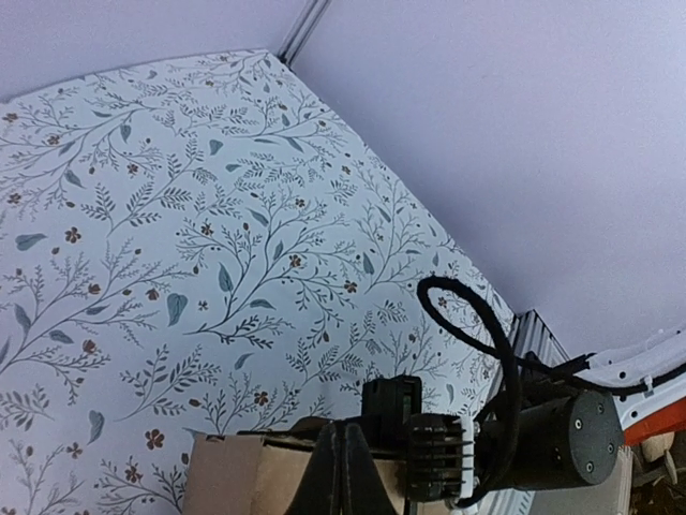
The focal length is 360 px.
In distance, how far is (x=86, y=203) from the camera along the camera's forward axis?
30.7cm

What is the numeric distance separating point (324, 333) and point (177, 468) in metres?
0.205

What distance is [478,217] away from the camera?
2.137 ft

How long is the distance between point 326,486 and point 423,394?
0.387m

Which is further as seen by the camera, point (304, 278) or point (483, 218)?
point (483, 218)

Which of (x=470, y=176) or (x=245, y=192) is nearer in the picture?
(x=245, y=192)

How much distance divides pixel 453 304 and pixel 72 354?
492 millimetres

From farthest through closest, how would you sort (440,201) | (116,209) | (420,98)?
(440,201)
(420,98)
(116,209)

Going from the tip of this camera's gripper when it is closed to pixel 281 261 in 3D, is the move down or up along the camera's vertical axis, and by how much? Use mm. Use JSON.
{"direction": "up", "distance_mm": 43}

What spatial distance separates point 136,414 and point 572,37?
0.719m

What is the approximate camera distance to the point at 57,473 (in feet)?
0.601

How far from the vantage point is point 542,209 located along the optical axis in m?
0.576

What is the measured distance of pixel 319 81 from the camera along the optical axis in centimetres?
69.9

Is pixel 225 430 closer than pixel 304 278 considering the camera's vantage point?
Yes

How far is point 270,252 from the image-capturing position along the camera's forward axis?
0.404 m

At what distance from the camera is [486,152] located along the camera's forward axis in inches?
23.20

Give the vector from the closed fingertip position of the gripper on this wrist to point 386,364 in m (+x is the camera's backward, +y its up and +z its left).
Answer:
(-0.316, -0.077, -0.054)

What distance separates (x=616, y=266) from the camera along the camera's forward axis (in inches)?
21.11

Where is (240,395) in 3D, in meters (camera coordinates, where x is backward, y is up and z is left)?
(-0.303, -0.128, 0.089)

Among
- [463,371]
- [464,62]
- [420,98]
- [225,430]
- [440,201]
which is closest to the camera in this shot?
[225,430]

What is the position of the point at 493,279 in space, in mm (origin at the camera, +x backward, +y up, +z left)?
(-689, -54, -309)

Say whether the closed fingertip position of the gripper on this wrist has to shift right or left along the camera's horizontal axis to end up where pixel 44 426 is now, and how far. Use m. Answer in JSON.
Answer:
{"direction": "left", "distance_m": 0.228}

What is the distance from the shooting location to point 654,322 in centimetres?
52.5

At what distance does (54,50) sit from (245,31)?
34.7 centimetres

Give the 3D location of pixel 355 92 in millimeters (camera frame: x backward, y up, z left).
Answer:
(-671, 313, -31)

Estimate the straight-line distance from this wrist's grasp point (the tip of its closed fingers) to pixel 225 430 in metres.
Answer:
0.233

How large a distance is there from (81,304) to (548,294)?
0.739 metres
